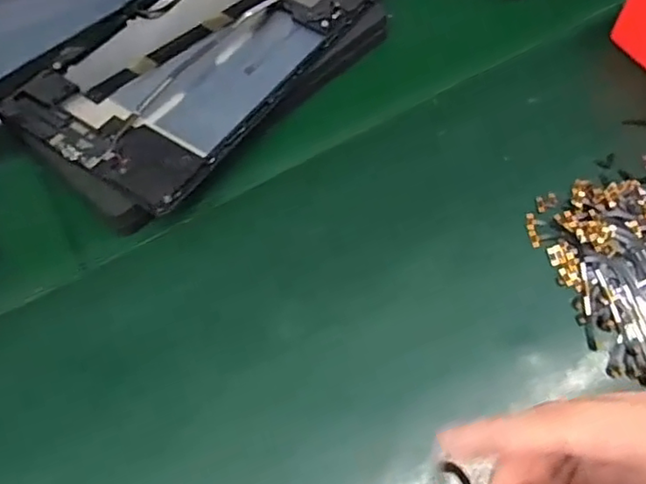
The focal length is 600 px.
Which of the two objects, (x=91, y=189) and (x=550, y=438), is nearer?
(x=550, y=438)

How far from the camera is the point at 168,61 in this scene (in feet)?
1.356

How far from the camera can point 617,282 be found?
335mm

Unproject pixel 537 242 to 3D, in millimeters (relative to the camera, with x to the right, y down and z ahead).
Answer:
(131, -1, 355)

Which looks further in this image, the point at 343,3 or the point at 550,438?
the point at 343,3

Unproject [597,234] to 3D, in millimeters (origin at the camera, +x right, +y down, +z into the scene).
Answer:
(168, -5, 351)

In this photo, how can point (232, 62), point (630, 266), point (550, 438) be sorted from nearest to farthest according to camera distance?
point (550, 438), point (630, 266), point (232, 62)

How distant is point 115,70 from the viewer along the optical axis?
0.410 metres

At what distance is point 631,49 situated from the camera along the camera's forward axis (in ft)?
1.334

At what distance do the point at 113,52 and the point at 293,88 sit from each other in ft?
0.420

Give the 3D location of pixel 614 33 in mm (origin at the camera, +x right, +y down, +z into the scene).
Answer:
(217, -155, 416)

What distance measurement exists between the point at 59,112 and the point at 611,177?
0.360m

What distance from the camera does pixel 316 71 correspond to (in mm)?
412

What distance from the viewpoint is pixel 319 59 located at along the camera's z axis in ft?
1.350

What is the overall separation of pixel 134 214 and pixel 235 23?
16.2cm

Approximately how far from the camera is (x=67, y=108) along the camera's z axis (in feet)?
1.293

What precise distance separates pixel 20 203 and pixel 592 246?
353mm

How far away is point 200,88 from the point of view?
0.407m

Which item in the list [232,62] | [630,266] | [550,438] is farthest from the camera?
[232,62]

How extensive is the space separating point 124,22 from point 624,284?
381mm

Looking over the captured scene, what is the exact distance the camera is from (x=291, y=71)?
403 mm

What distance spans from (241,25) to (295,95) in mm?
70
